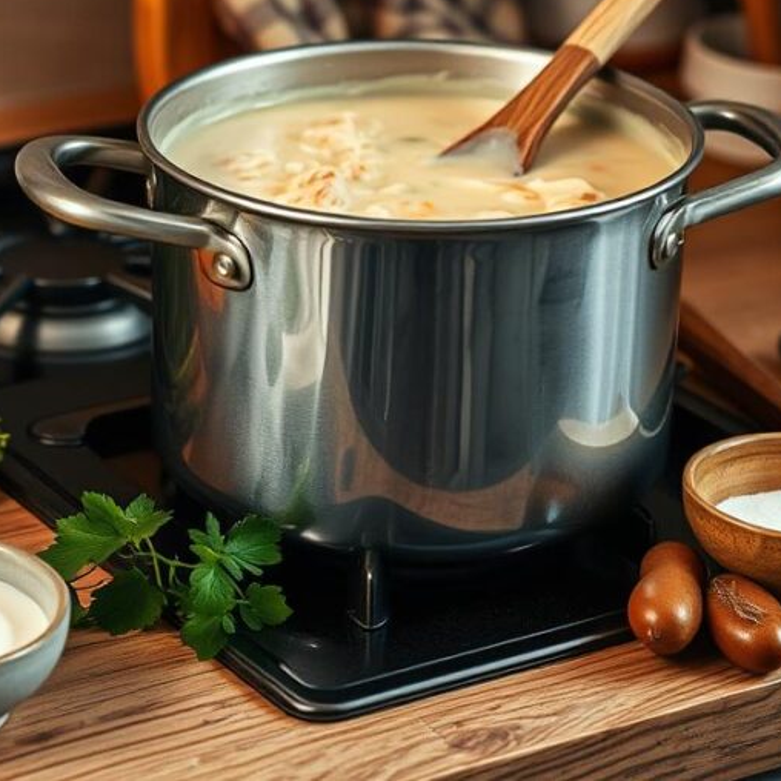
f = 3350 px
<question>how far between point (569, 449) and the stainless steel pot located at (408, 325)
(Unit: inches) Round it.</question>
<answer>4 in.</answer>
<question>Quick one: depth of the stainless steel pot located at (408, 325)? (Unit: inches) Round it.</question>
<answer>55 in.</answer>
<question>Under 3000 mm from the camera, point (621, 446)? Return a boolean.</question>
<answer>True</answer>
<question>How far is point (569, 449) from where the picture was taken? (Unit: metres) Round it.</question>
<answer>1.44 m.</answer>
